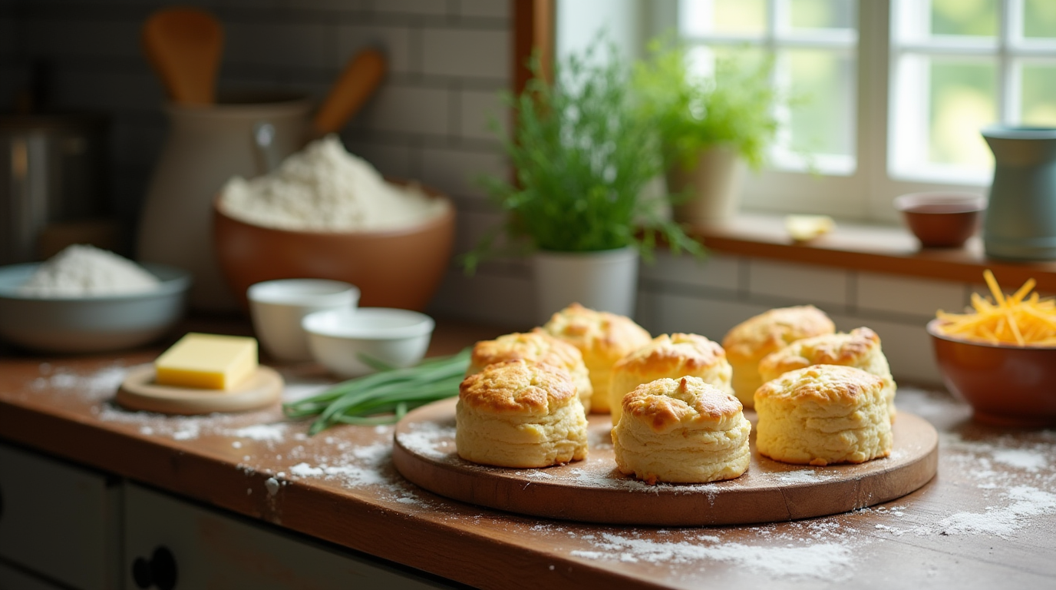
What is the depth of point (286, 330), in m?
1.827
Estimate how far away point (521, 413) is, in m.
1.515
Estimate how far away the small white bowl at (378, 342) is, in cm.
176.5
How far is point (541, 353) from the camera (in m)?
1.610
